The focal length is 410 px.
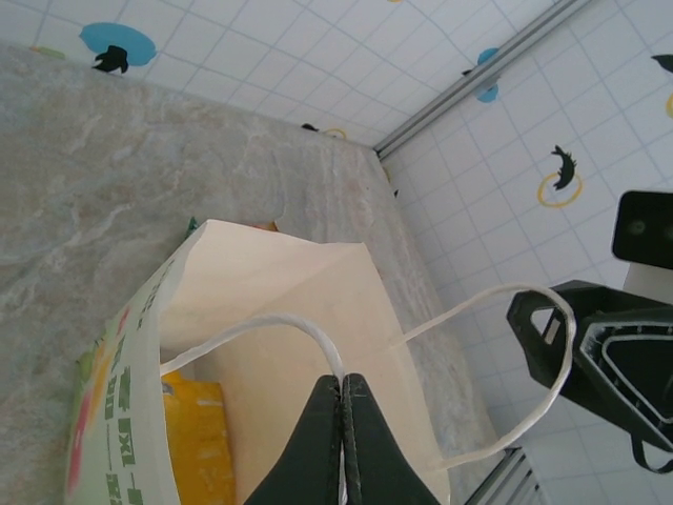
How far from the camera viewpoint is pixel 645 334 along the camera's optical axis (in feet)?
0.566

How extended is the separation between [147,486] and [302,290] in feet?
0.556

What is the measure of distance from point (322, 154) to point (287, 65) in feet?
0.610

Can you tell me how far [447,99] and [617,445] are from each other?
0.753 m

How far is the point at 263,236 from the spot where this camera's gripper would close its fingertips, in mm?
151

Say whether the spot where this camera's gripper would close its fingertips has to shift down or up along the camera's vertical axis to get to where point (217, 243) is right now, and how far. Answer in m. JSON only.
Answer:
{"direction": "up", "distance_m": 0.039}

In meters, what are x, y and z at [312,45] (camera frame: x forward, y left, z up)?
(0.649, 0.036, 0.330)

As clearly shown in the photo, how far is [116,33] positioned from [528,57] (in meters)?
0.736

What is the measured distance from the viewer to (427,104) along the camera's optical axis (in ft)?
3.039

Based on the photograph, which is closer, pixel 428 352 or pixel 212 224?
pixel 212 224

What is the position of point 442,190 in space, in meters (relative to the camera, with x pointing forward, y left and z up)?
(0.943, -0.245, 0.145)

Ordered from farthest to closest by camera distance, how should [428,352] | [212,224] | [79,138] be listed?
[428,352] → [79,138] → [212,224]

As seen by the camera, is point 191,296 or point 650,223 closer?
point 650,223

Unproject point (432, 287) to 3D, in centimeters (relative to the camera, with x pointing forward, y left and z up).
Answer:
(87.5, -20.7, -7.0)

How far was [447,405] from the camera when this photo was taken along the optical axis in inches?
28.70

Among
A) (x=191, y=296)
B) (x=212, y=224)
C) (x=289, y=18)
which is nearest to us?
(x=212, y=224)

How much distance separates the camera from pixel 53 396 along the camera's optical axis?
0.342 meters

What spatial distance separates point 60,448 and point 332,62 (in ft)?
2.123

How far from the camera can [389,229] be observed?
2.824 feet

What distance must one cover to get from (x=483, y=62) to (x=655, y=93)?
30.9cm

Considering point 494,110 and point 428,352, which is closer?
point 428,352

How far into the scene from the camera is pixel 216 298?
301mm

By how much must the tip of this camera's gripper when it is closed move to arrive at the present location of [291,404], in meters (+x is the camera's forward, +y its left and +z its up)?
(0.242, 0.037, -0.090)

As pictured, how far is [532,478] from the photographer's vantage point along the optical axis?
821mm

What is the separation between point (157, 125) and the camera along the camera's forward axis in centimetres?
54.8

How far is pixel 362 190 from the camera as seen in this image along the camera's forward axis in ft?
2.797

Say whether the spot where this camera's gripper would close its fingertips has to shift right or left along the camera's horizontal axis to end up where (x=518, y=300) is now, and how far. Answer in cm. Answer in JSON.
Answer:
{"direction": "right", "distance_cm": 8.4}
